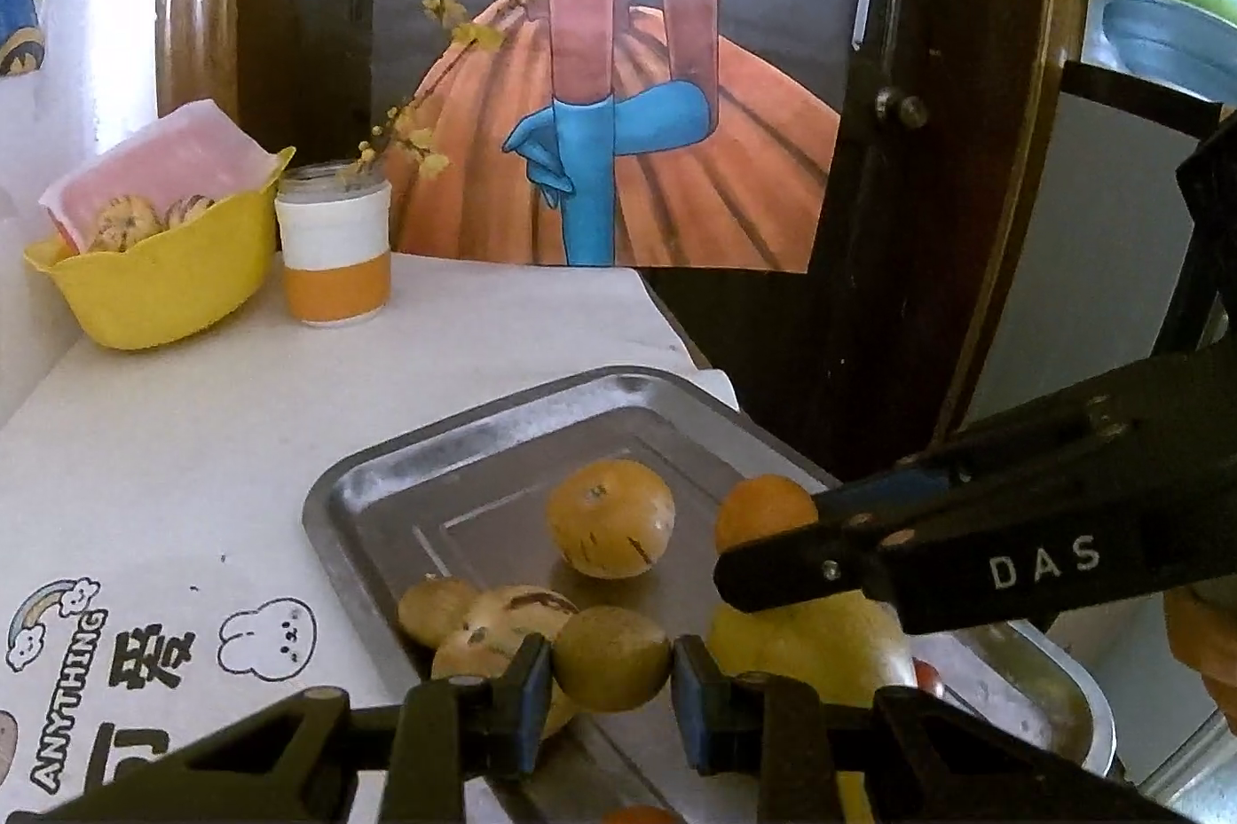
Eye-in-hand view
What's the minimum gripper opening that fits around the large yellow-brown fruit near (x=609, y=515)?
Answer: Around 4.7 cm
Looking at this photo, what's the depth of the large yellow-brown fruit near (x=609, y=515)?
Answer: Around 23.5 cm
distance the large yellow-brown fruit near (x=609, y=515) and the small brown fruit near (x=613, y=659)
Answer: Around 9.0 cm
